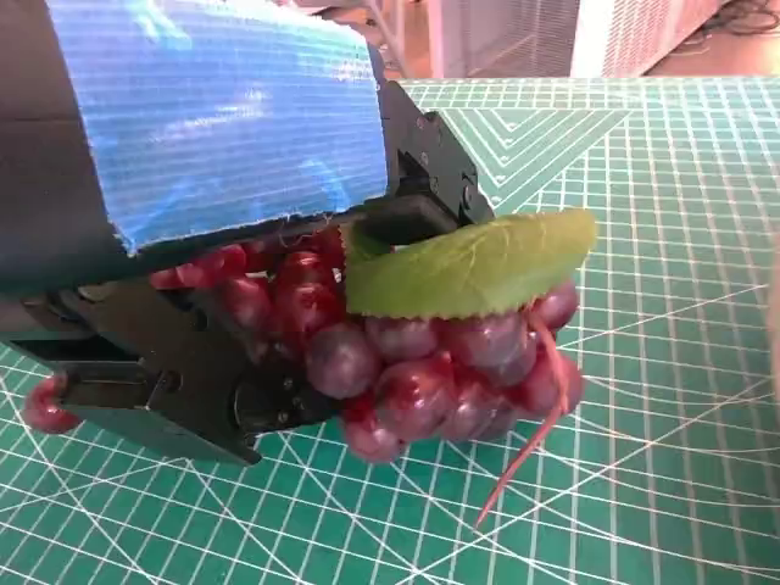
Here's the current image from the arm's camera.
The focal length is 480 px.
<question>What's the z-distance of the blue tape at <232, 112> from the camera in centimetres? Roughly is fine. Tell me briefly.</question>
<answer>Somewhere near 6 cm.</answer>
<question>Compute the depth of the red berry-like blob at <402, 340> in camera coordinates. I need it in centimetres. Roughly is fine. Tell me briefly.</question>
<answer>That's 10 cm.</answer>
